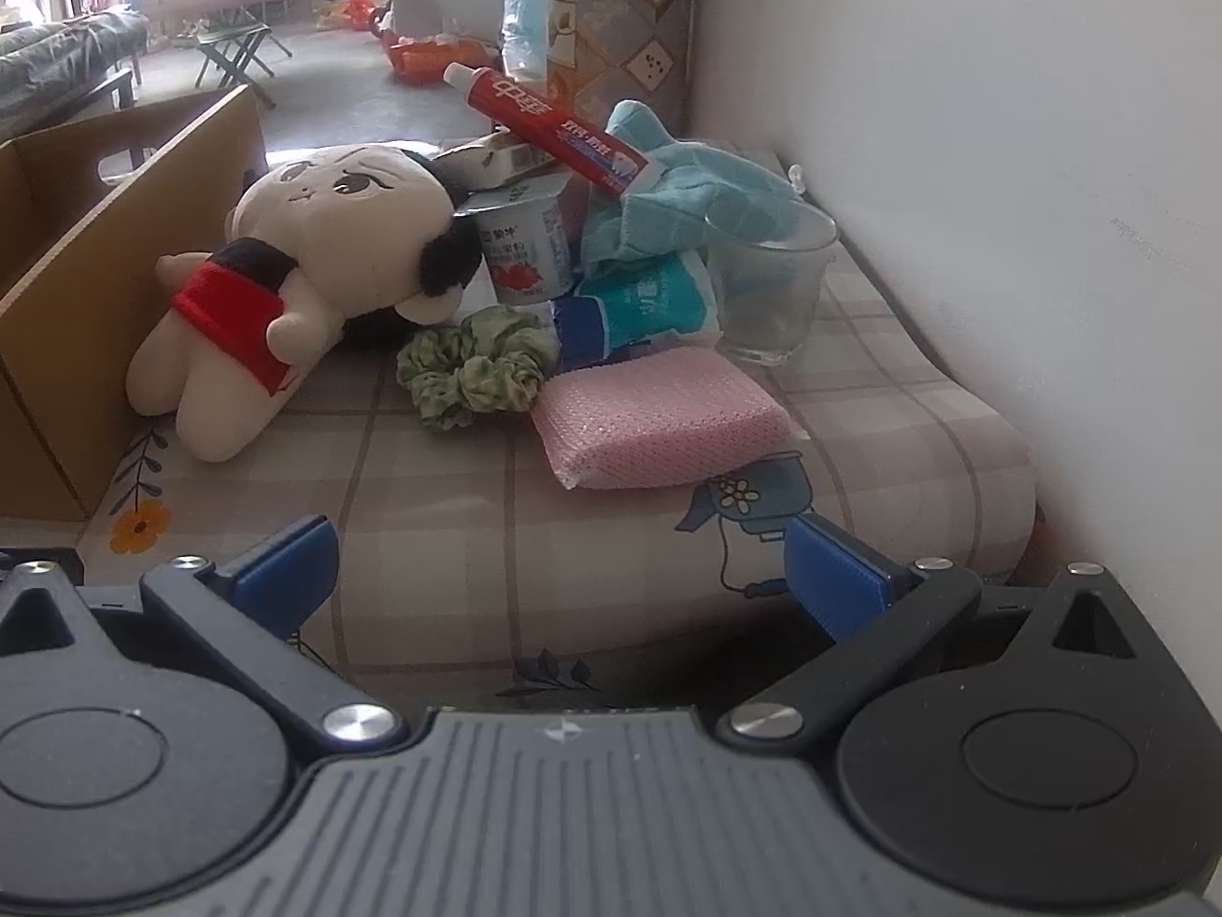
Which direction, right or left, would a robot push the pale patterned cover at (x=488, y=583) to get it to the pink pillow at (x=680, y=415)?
right

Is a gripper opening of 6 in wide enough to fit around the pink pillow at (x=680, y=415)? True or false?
true

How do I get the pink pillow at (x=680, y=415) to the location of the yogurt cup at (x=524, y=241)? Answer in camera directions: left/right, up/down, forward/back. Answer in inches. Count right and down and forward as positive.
[-2.7, -3.4, 3.5]

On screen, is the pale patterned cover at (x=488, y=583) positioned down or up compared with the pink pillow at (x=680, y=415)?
down

